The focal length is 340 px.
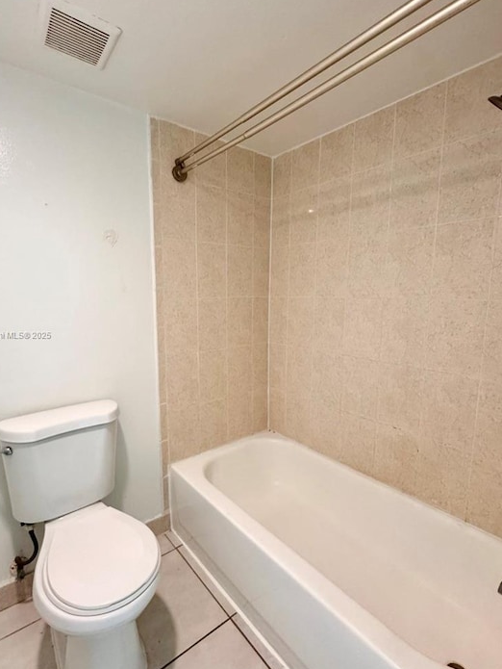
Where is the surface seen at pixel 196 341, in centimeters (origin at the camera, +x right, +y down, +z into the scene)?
(-30, 4, 177)

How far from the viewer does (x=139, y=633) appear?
49.4 inches

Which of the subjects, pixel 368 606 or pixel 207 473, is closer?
pixel 368 606

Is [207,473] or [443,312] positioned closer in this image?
[443,312]

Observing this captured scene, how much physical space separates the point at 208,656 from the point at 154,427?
0.90 m

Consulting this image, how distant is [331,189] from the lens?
1.73 m

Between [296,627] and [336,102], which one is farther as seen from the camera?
[336,102]

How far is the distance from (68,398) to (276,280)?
1288 millimetres

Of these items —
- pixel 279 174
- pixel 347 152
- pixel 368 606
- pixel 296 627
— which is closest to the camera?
pixel 296 627

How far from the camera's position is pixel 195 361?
1.78 meters

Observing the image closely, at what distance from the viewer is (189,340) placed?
5.73ft

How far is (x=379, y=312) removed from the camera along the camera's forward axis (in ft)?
5.18

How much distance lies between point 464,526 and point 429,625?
1.22 feet

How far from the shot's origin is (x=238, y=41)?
1093mm

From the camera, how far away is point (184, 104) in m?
1.43

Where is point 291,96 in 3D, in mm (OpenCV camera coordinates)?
(166, -998, 1427)

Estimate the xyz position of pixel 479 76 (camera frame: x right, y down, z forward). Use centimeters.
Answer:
(80, -91, 124)

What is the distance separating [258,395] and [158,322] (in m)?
0.83

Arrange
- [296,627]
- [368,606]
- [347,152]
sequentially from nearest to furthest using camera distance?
[296,627] < [368,606] < [347,152]

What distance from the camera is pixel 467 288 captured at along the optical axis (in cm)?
132

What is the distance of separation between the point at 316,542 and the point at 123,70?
2.16m

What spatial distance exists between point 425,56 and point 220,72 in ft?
2.31

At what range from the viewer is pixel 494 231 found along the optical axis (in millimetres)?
1244
